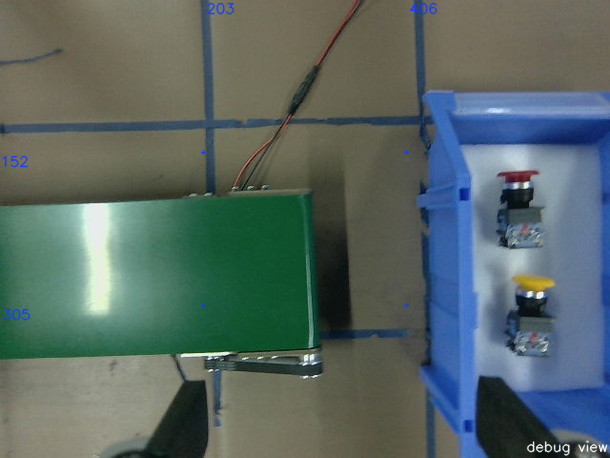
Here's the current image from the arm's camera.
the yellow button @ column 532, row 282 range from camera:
16.9 in
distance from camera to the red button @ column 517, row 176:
16.9 in
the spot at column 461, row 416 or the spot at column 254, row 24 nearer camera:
The spot at column 461, row 416
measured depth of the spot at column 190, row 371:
19.5 in
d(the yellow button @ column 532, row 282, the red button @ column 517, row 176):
4.1 in
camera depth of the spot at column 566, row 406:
17.2 in
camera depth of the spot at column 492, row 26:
18.8 in
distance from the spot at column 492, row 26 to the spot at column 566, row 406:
15.9 in
